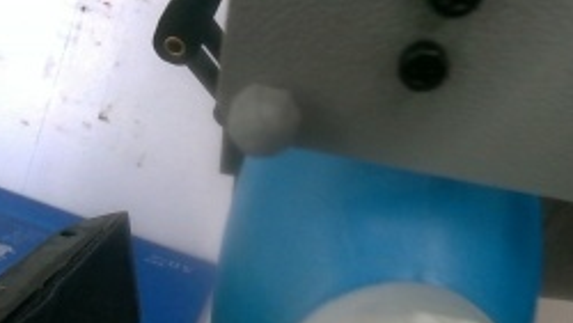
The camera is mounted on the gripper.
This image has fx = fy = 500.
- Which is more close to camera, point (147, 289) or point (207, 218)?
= point (147, 289)
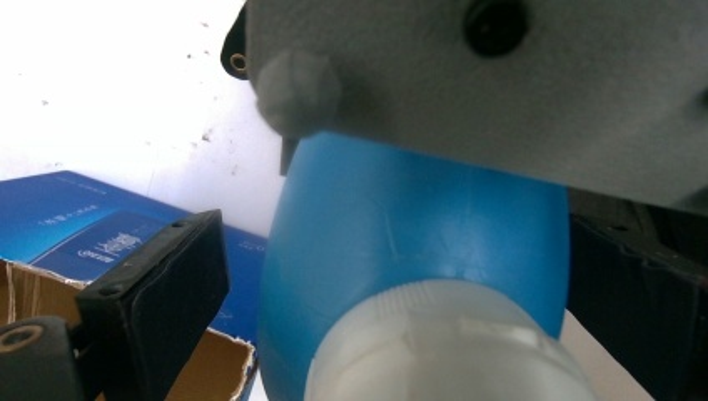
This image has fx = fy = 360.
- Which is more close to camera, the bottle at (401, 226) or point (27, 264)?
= bottle at (401, 226)
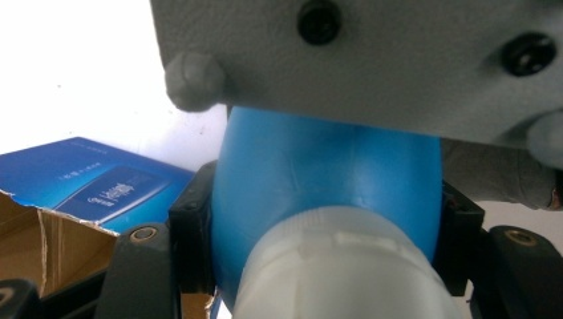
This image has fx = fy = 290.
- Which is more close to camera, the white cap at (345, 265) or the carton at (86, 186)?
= white cap
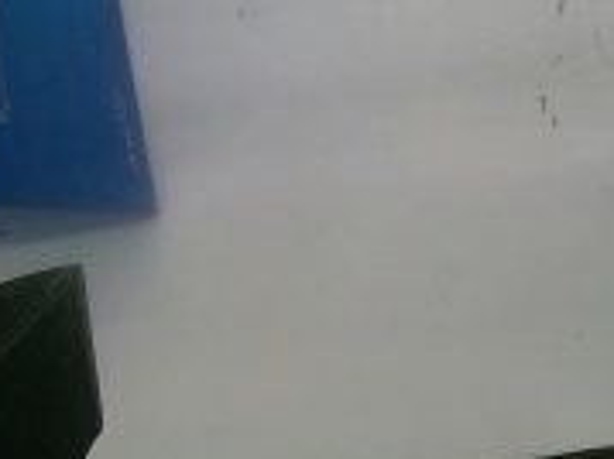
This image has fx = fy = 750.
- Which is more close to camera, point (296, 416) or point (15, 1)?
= point (15, 1)
